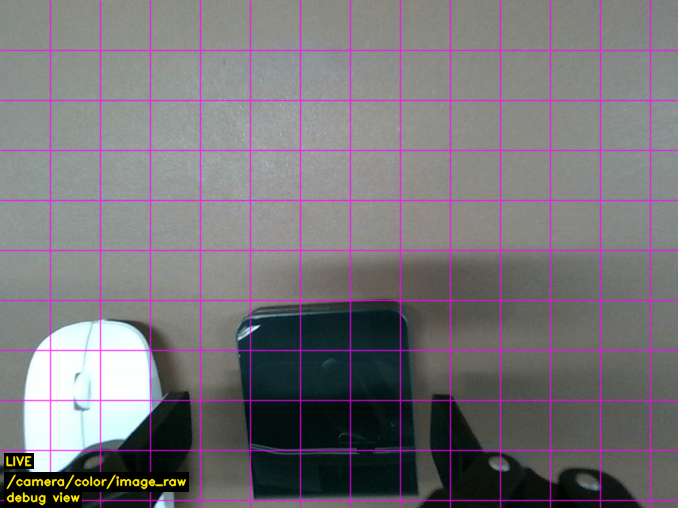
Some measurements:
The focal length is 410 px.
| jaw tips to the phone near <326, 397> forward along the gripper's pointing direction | 0.7cm |
